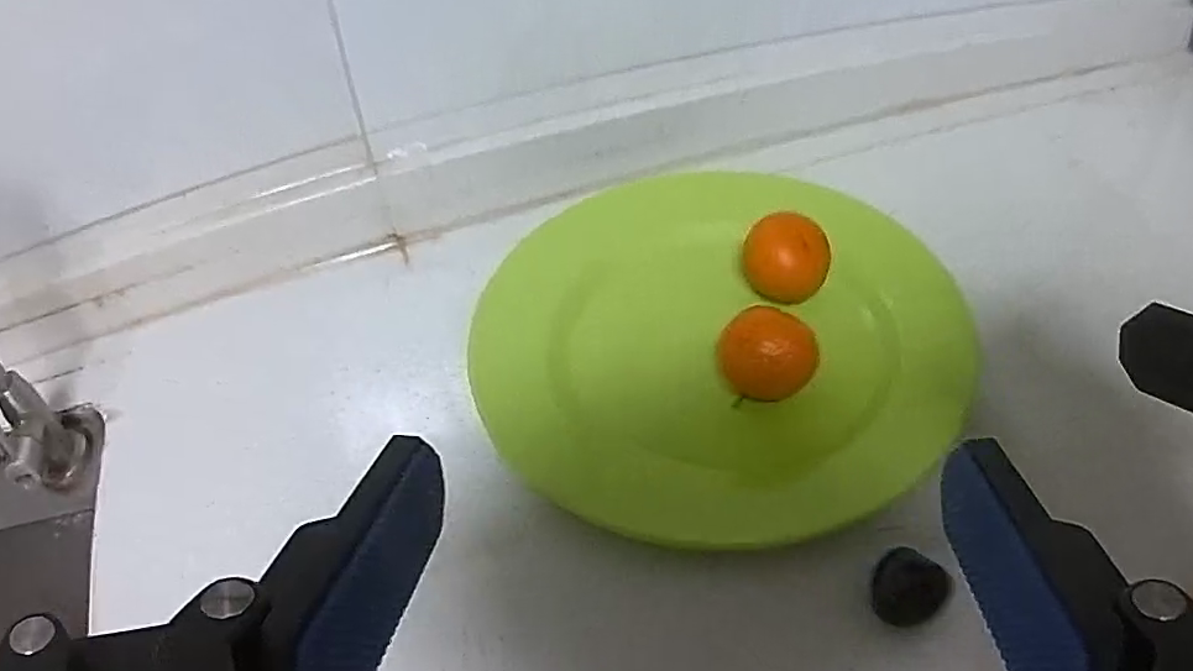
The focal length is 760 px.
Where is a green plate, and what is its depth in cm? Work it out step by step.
Position in the image: (594, 379)
Edge pixels: (467, 360), (977, 360)
Size in the image = 977 - 467 = 510 px
Actual size ≈ 21.5 cm
Depth = focal length * actual size / size in the image = 760 * 21.5 / 510 = 32.0 cm
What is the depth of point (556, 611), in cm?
24.1
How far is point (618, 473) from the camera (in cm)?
27.2
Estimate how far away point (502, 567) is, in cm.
25.4
